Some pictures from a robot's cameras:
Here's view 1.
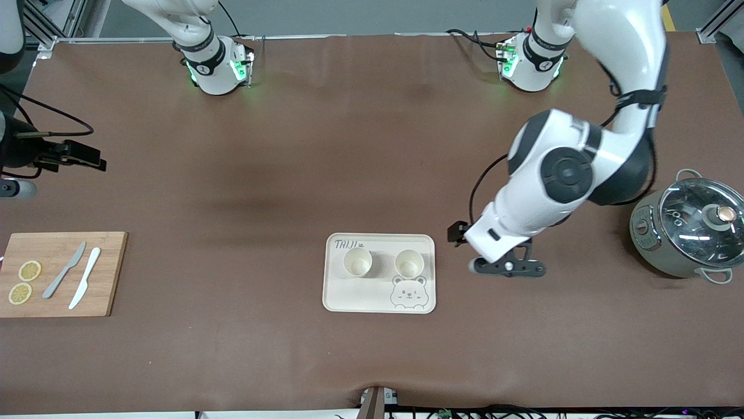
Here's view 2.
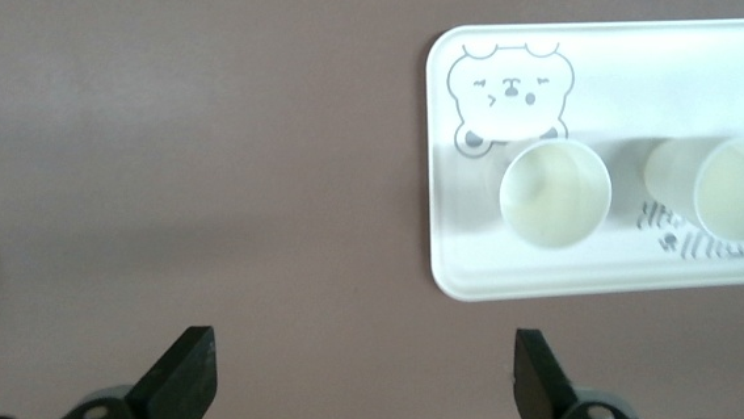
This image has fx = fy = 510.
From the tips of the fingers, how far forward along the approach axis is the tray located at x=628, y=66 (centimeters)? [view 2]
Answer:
That'd be 25.9 centimetres.
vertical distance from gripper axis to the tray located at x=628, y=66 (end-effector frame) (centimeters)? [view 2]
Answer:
Approximately 11.9 centimetres up.
